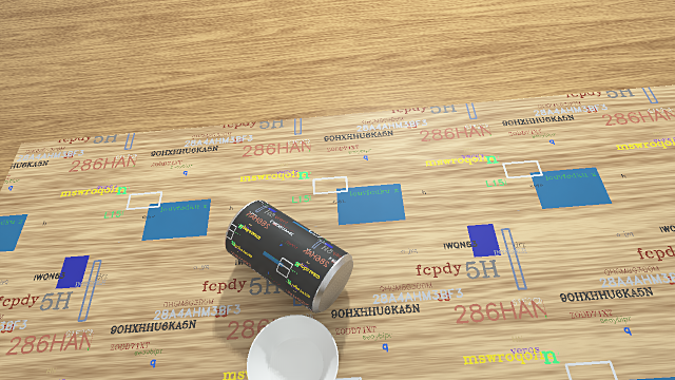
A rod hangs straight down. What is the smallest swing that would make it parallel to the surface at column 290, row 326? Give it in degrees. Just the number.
38
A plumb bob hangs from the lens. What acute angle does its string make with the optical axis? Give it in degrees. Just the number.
33
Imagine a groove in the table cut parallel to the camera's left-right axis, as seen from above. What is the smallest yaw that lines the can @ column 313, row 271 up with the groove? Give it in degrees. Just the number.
36
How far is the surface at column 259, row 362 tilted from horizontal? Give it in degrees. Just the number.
51
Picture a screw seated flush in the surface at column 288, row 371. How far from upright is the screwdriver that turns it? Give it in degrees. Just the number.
0
